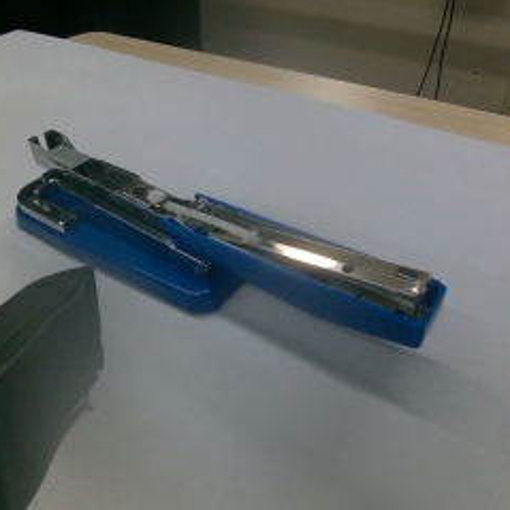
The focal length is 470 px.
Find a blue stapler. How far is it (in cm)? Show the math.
Location: (186, 248)
Edges: (201, 312), (240, 211)
Size in the image = √((240 − 201)² + (312 − 211)²) = 108 px
Real size ≈ 4.5 cm
Distance = focal length × real size / size in the image = 470 × 4.5 / 108 = 19.6 cm
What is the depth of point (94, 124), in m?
0.337
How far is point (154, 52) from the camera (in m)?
0.530
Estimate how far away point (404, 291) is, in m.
0.149
